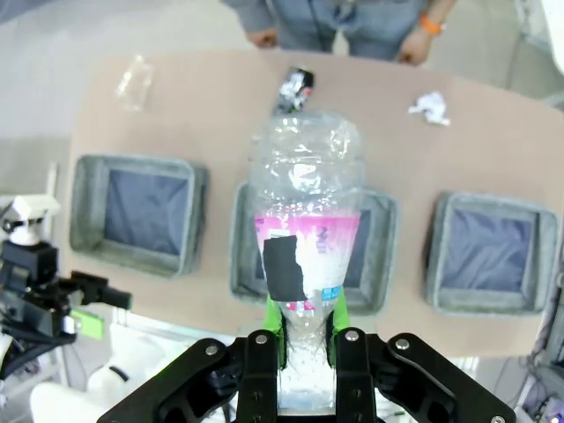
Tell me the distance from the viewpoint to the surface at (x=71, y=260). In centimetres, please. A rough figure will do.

Close to 69 cm.

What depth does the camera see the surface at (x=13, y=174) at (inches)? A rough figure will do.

I'd say 70 in.

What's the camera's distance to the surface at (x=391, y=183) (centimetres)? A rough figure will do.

Around 60 cm.

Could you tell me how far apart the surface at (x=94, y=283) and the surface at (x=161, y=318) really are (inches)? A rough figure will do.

I'd say 13 in.

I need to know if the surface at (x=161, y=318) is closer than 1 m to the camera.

Yes.

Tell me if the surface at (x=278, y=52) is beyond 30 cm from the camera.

Yes.

